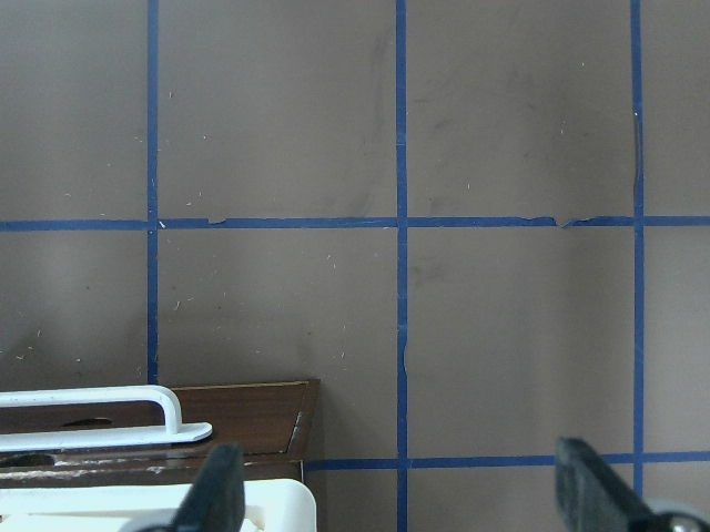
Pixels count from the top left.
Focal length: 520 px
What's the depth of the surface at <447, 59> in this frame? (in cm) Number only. 50.4
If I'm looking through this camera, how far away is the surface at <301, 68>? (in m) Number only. 0.500
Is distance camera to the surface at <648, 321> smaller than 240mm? No.
